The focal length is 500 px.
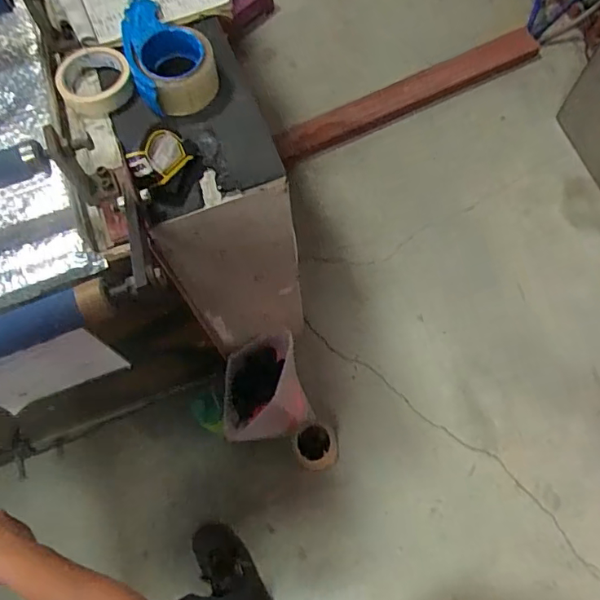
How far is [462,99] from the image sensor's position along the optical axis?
157.0 cm

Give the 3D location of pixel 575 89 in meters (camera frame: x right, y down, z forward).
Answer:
(0.794, -0.606, 1.449)

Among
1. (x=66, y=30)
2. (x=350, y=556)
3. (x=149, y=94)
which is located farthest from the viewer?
(x=350, y=556)

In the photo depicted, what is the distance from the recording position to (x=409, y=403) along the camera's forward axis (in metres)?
1.24

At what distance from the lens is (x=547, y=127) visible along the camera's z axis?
1.49 meters

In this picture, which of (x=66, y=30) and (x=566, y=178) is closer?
(x=66, y=30)

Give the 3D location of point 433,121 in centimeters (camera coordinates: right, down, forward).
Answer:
(40.8, -54.7, 154.0)

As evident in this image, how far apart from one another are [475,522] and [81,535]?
91.8cm

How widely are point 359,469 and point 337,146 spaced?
934 mm

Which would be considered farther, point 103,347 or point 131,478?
point 131,478

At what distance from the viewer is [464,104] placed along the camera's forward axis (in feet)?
5.12

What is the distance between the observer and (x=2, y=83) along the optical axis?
2.197 feet

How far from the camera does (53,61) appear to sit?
694 millimetres

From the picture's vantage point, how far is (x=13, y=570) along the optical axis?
47.9 cm

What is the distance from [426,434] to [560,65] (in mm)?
1206

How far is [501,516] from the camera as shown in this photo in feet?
3.76

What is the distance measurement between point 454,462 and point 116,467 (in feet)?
2.66

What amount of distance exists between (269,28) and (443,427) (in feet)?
4.51

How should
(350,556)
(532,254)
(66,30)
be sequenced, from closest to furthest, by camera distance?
(66,30) → (350,556) → (532,254)

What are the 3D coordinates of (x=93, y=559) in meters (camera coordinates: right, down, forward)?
(-0.481, 0.605, 1.173)

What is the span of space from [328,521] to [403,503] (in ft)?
0.60

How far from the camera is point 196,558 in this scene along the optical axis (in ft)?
3.89
